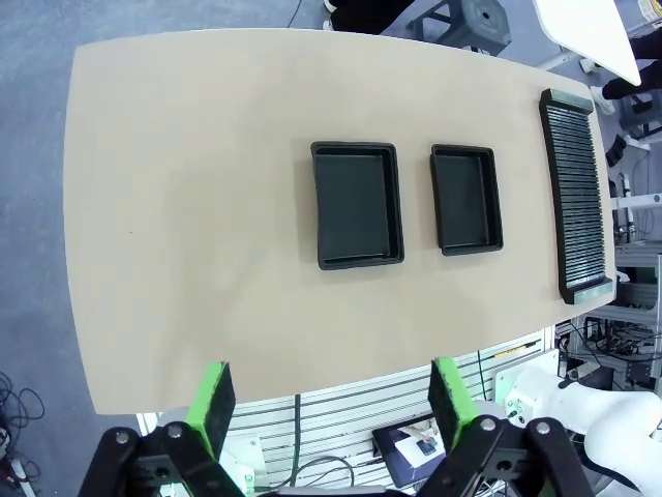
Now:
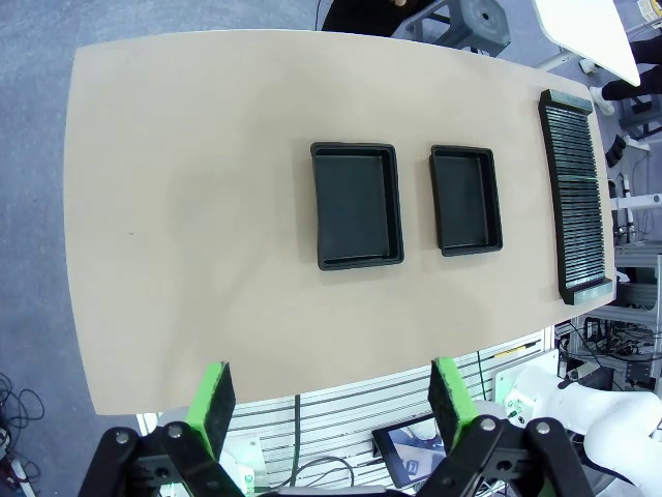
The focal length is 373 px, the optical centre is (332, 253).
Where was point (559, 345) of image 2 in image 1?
[559, 344]
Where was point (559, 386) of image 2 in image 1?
[559, 386]
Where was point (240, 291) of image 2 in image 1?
[240, 290]
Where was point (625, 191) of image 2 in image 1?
[625, 190]
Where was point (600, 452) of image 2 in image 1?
[600, 452]
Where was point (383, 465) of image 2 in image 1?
[383, 465]
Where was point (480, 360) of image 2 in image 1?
[480, 360]
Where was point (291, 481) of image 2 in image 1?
[291, 481]
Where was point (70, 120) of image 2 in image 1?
[70, 119]
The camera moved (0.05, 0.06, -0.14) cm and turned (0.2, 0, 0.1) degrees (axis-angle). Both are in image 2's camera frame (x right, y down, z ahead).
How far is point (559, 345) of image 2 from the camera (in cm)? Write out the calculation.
Same point in image 1: (559, 344)
Lens distortion: too large to triangulate
Depth by eye: about 184.7 cm
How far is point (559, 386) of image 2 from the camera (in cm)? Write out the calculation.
Same point in image 1: (559, 386)
Lens distortion: too large to triangulate
Depth by eye: about 74.2 cm
